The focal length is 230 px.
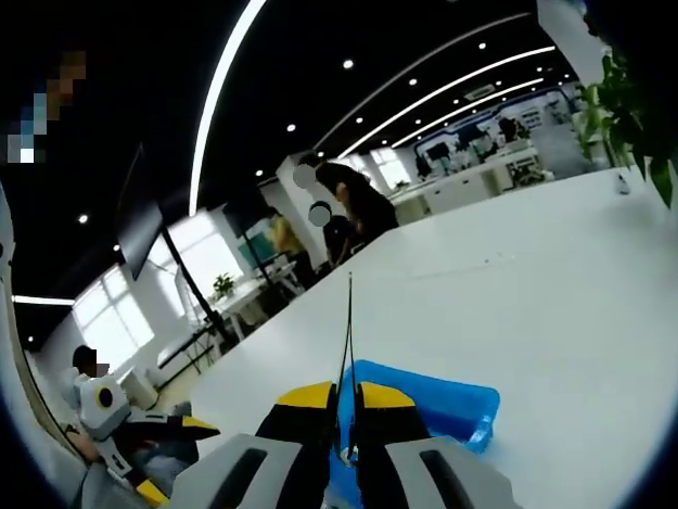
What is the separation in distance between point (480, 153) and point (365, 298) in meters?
4.878

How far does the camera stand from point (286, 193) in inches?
185.38

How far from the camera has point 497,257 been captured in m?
0.375

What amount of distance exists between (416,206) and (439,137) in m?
2.505

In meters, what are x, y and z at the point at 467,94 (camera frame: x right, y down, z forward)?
(2.768, -3.610, 3.564)

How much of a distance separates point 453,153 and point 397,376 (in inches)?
206.97

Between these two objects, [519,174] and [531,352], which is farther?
[519,174]

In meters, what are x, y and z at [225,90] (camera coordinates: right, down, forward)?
(-1.221, -1.789, 1.771)

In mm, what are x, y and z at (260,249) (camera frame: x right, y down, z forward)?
(-666, -52, 1880)

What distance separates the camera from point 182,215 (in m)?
3.557

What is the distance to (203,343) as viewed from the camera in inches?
122.24

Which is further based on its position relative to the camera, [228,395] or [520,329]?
[228,395]

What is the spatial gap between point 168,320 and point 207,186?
2.441 meters

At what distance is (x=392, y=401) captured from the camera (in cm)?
7.6

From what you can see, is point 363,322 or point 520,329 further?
point 363,322

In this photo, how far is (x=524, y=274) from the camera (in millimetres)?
280

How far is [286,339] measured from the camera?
541mm

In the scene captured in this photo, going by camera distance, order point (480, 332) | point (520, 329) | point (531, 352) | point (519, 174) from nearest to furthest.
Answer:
point (531, 352), point (520, 329), point (480, 332), point (519, 174)

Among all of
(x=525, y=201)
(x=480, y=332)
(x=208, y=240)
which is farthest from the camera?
(x=208, y=240)

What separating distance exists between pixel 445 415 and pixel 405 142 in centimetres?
555.0

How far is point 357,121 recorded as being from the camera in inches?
156.73

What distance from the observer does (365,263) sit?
857mm

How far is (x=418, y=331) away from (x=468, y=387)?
189 mm
